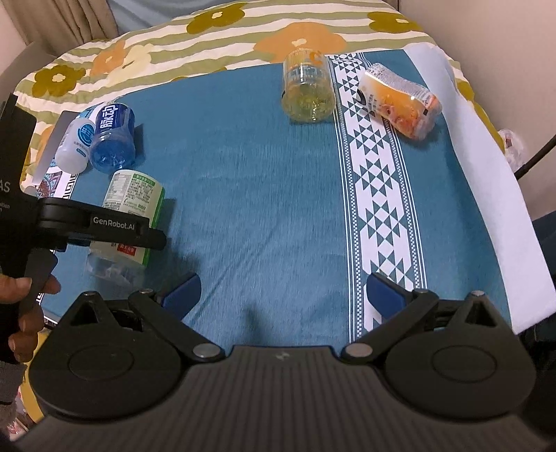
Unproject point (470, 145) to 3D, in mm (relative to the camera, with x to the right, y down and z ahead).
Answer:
(181, -68, 193)

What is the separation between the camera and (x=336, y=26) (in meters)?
0.701

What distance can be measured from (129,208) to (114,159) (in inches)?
5.00

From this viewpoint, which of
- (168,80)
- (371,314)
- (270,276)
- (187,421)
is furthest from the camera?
(168,80)

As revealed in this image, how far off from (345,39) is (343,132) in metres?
0.610

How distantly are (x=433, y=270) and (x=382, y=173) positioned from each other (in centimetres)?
10.8

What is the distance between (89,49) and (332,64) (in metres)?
1.528

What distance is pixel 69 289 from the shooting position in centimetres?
24.1

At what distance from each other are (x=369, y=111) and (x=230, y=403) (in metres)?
0.316

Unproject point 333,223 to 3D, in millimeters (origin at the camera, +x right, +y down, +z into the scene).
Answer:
(47, 7, 234)

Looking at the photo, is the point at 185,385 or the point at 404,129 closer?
the point at 185,385

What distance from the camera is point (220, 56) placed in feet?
2.317

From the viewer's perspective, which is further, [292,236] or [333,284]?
[292,236]

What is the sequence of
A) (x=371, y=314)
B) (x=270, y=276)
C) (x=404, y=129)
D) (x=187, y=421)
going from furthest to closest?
(x=404, y=129) > (x=270, y=276) > (x=371, y=314) > (x=187, y=421)

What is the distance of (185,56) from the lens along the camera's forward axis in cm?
74.4

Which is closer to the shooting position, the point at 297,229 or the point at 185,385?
the point at 185,385

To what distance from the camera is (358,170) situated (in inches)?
9.96

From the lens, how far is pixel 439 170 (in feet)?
0.782

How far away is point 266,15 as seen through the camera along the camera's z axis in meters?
0.776

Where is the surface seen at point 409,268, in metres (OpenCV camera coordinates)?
(0.113, 0.047, 0.205)

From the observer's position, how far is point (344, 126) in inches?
11.02

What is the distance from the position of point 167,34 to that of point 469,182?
1195mm

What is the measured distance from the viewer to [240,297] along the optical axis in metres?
0.217
